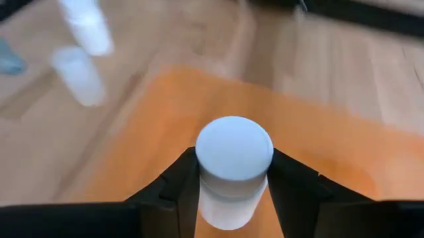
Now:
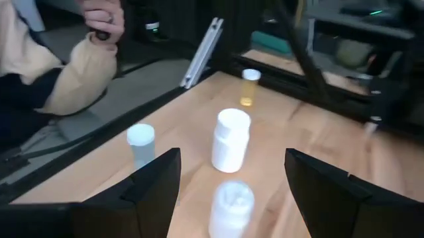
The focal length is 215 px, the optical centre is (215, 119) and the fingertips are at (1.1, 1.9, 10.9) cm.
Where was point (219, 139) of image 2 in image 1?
[73, 22]
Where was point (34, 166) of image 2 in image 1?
out of view
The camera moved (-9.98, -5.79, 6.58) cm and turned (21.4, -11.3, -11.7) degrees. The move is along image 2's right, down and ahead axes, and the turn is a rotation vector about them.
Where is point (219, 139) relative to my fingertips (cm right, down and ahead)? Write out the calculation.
Match in image 1: (73, 22)
Lens distortion: small
With the camera's turn undone = (73, 22) rotated by (-21.4, 11.3, 11.7) degrees = (148, 95)
Shift in x = 148 − 219 = -71 px
Pixels from centre = 148 − 215 = -67 px
Depth = (focal length × move right − pixels from centre × move ahead) ÷ shift = (215 × (-9.98) − (-67) × 6.58) ÷ (-71) = (-2145.7 − (-440.86)) ÷ (-71) = -1704.84 ÷ (-71) = 24.0 cm
Right of the camera = (x − centre x) × depth ÷ focal length = (219 − 215) × 24.0 ÷ 215 = 0.4 cm
Down from the camera = (y − centre y) × depth ÷ focal length = (139 − 119) × 24.0 ÷ 215 = 2.2 cm
Offset = (right, down, depth) − fingertips = (0.4, 2.2, 24.0) − (1.1, 1.9, 10.9) = (-0.7, 0.3, 13.1) cm
Between the fingers? no
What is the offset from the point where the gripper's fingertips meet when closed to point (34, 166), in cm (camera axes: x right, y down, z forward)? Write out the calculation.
Match in image 1: out of view, so can't triangulate
Estimated depth ≈ 22.9 cm
Right of the camera ≈ -19.6 cm
Down from the camera ≈ 5.1 cm
Offset = (right, down, depth) − fingertips = (-19.6, 5.1, 22.9) − (1.1, 1.9, 10.9) = (-20.7, 3.2, 12.0) cm
Between the fingers? no
